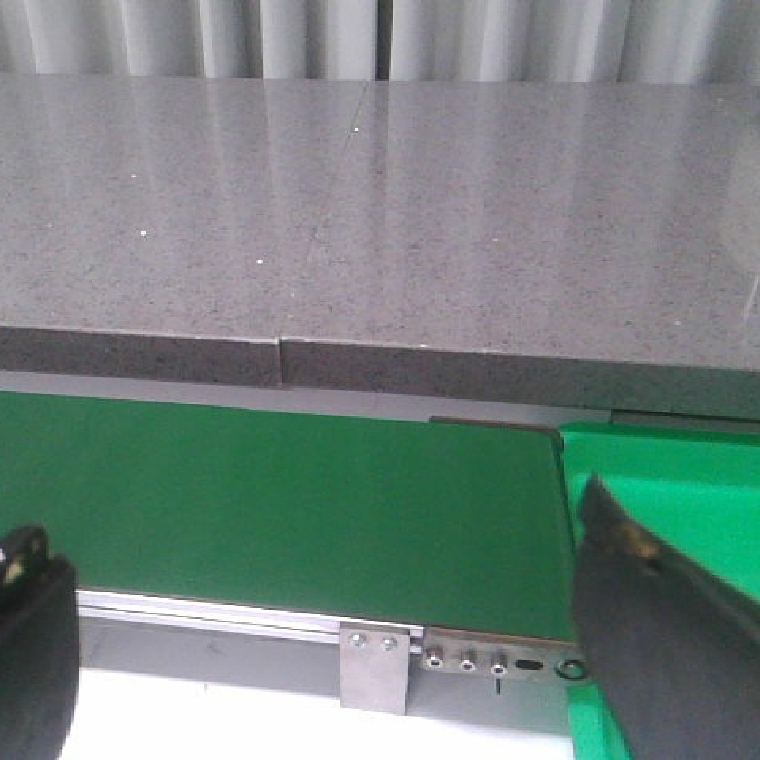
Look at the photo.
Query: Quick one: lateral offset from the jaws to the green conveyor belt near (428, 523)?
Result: 2.5 in to the right
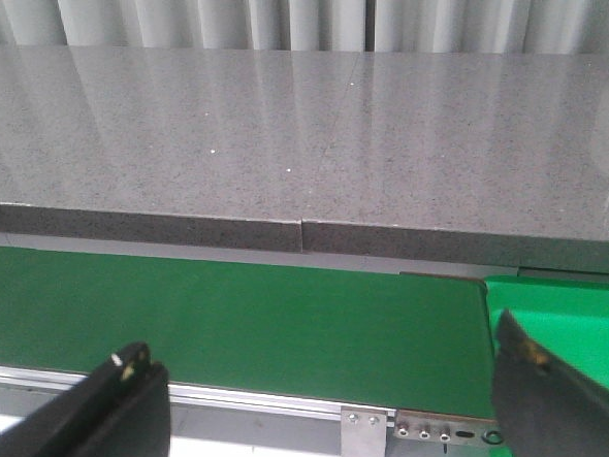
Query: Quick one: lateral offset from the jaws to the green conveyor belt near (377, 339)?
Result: 1.8 in to the right
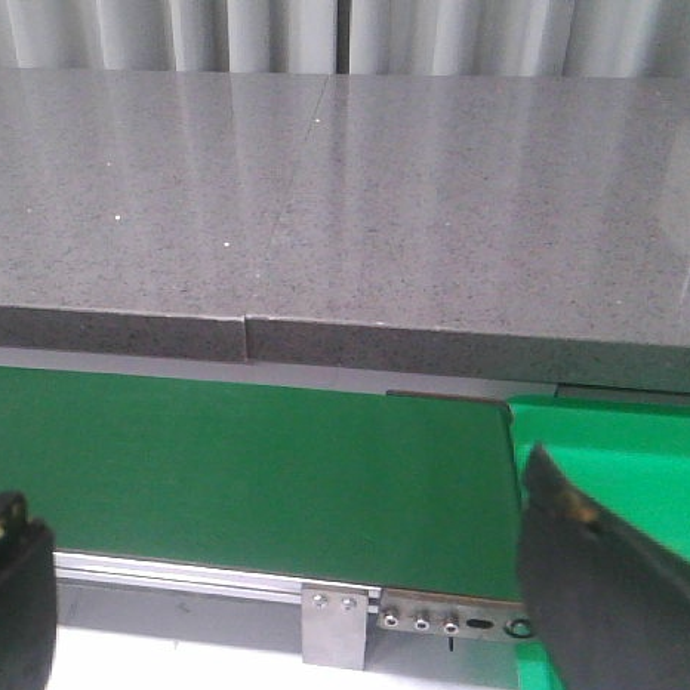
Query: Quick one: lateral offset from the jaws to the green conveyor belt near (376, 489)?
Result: 2.3 in to the right
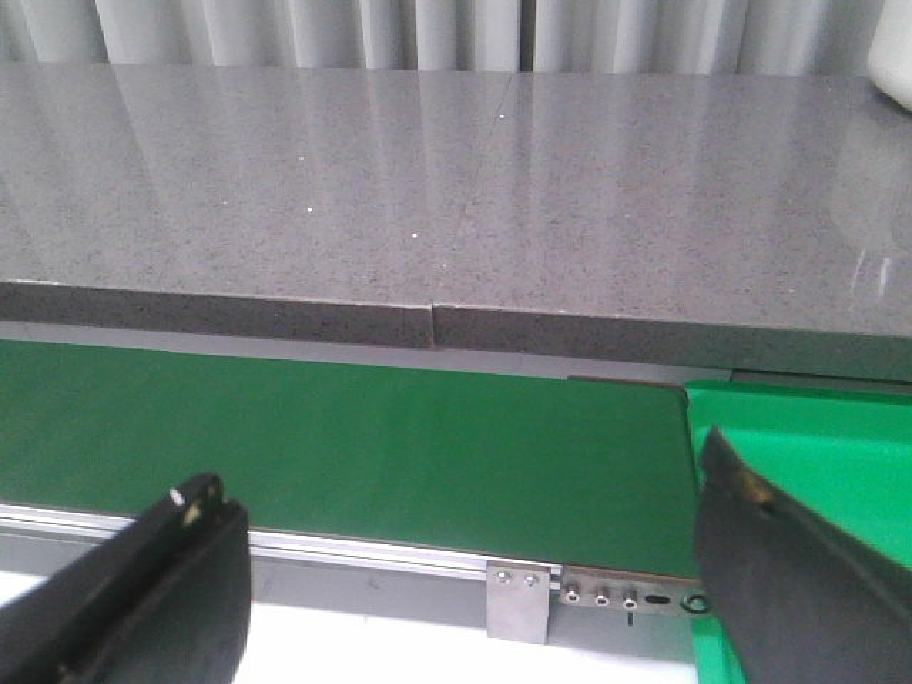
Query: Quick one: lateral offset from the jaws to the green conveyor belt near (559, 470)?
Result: 2.3 in to the right
